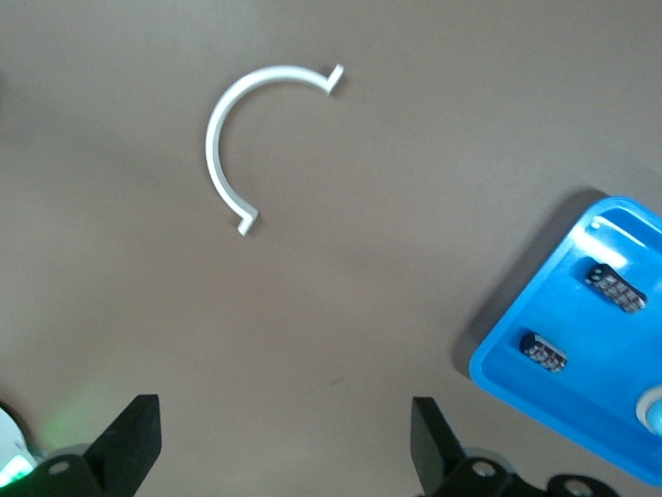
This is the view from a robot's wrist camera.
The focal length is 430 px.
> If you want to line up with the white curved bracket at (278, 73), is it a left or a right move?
I'm going with left.
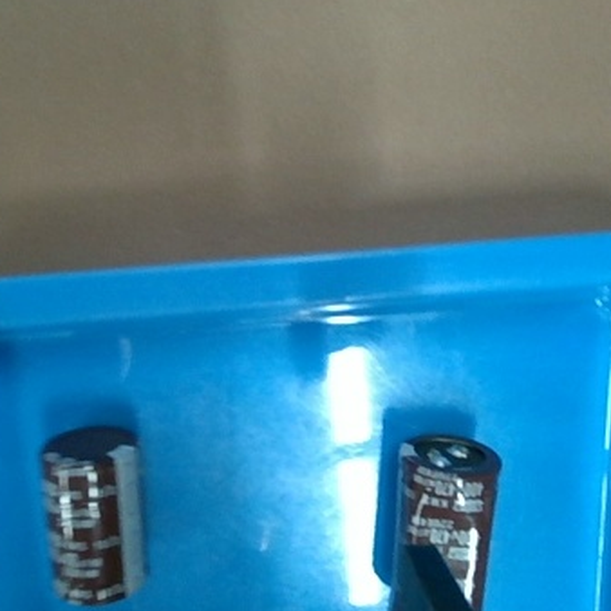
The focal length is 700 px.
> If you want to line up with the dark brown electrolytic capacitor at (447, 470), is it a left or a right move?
I'm going with right.
